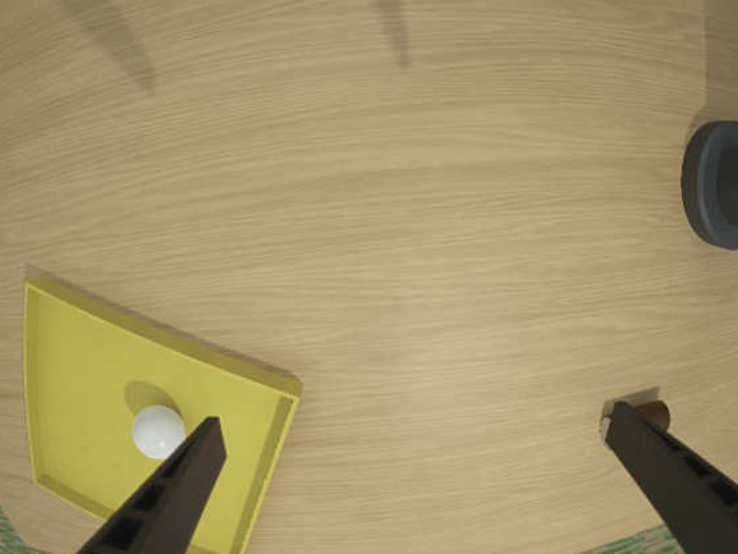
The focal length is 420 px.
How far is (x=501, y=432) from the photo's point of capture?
262mm

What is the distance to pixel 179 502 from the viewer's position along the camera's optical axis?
66mm

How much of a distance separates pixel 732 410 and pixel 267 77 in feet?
1.500

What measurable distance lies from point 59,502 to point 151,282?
10.71 inches

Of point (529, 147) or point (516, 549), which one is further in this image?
point (516, 549)

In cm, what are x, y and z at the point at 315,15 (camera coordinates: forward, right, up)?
(19.6, -2.8, 14.2)

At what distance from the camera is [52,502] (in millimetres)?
283

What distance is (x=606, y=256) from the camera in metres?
0.233

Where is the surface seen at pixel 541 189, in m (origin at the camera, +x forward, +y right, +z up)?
(0.223, 0.098, 0.050)

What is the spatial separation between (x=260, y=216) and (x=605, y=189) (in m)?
0.203

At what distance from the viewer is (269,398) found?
0.248 meters

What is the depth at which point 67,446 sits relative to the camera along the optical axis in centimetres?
26.0

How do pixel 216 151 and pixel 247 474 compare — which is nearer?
pixel 216 151

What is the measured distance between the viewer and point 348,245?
0.229m

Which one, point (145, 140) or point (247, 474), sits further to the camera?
point (247, 474)

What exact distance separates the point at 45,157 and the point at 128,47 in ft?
0.297

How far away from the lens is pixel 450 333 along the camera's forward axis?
0.797 feet
